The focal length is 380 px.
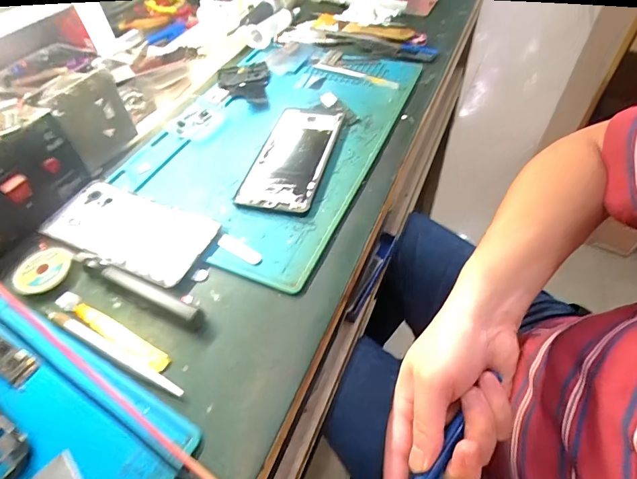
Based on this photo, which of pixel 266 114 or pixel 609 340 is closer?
pixel 609 340

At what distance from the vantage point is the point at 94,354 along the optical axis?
276mm

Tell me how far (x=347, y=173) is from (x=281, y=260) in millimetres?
119

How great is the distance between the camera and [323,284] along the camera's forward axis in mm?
310

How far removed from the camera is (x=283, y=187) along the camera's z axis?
14.52 inches

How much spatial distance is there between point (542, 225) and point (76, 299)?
0.387m

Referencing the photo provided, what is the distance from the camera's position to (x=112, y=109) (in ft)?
1.411

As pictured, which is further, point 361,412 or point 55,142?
point 361,412

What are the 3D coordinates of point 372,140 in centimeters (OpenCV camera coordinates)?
(5.8, -10.7, 41.3)

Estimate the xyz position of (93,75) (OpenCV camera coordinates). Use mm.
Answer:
(-226, -165, 385)

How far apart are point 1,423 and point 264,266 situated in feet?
0.647

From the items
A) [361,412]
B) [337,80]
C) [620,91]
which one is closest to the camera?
[361,412]

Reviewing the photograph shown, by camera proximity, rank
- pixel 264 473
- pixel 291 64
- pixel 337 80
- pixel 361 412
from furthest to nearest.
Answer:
pixel 291 64
pixel 337 80
pixel 361 412
pixel 264 473

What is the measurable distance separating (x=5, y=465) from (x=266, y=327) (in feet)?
0.568

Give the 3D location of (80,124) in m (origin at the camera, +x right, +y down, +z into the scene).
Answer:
(-0.236, -0.113, 0.379)

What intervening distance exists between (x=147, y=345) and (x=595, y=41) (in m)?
1.392

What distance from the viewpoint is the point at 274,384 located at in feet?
0.844

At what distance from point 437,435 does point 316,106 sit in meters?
0.371

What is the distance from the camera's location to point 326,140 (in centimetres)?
40.5

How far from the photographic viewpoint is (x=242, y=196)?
14.48 inches

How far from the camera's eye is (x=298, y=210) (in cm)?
35.0

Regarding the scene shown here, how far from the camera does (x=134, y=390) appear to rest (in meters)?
0.259

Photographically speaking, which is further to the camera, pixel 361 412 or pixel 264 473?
pixel 361 412
